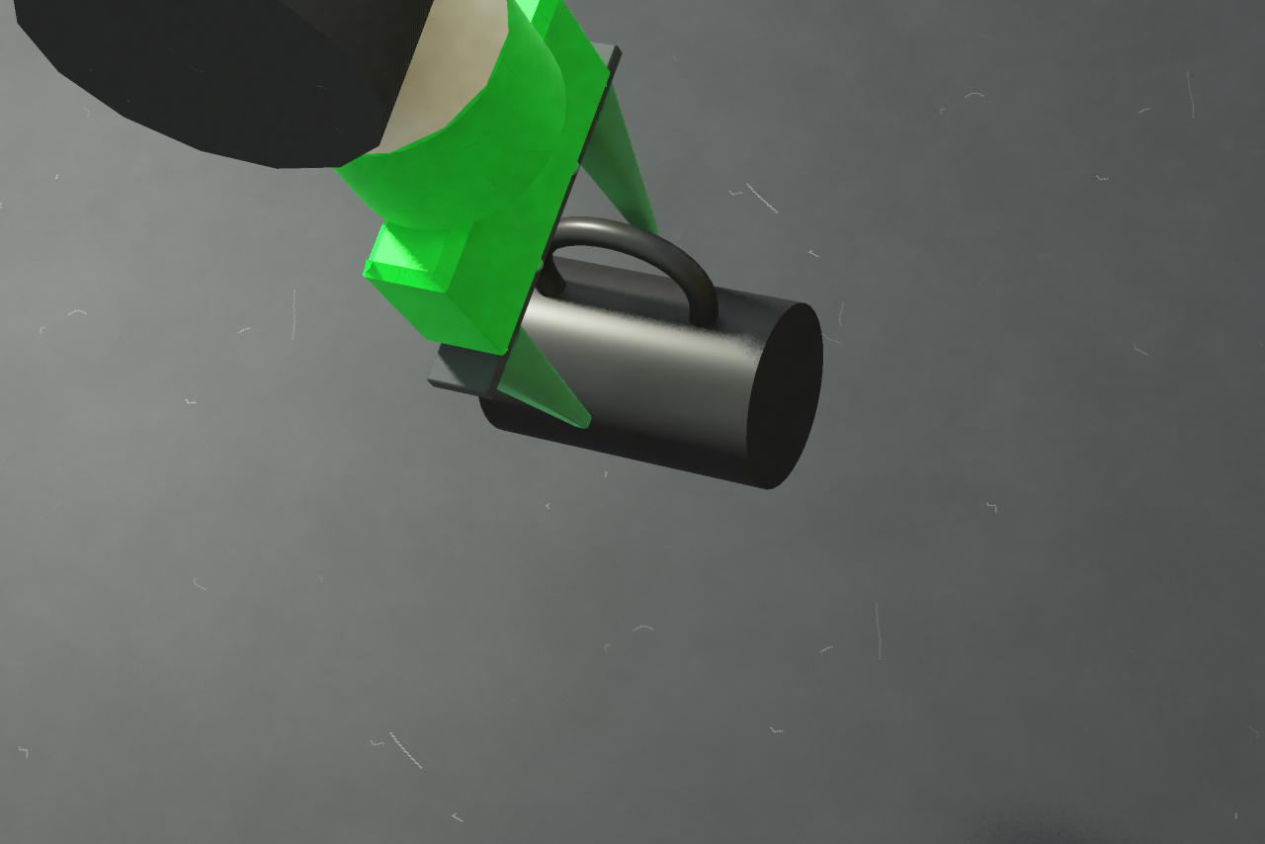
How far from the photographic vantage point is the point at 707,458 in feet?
2.671

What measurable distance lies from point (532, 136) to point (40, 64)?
2.029 feet

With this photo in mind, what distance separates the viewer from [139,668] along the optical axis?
3.535 ft

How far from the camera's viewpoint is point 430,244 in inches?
26.74

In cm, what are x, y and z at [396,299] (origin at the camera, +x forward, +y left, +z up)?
(69.8, 6.9, 3.6)

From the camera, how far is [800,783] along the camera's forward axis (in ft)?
3.421

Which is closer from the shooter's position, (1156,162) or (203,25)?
(203,25)

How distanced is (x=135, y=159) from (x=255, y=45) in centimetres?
65.2

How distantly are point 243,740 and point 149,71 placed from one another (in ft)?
1.762

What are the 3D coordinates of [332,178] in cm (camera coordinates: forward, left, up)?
(117.3, 14.8, 12.0)

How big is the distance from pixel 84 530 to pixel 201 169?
0.639 ft

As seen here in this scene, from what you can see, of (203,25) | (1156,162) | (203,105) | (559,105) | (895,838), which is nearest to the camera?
(203,25)

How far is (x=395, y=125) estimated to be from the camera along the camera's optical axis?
2.043ft

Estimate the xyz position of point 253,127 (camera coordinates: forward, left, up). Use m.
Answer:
(0.591, 0.094, 0.073)

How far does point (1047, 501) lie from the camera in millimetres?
1089

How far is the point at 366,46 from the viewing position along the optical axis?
0.548 m

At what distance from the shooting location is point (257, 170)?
117.7 centimetres

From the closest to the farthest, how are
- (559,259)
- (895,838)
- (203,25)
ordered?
1. (203,25)
2. (559,259)
3. (895,838)

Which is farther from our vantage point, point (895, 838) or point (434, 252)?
point (895, 838)

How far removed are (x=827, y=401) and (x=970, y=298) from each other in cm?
8.7

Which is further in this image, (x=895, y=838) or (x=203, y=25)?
(x=895, y=838)

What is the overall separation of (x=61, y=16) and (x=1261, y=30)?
0.769 metres

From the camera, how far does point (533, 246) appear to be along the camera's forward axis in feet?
2.355
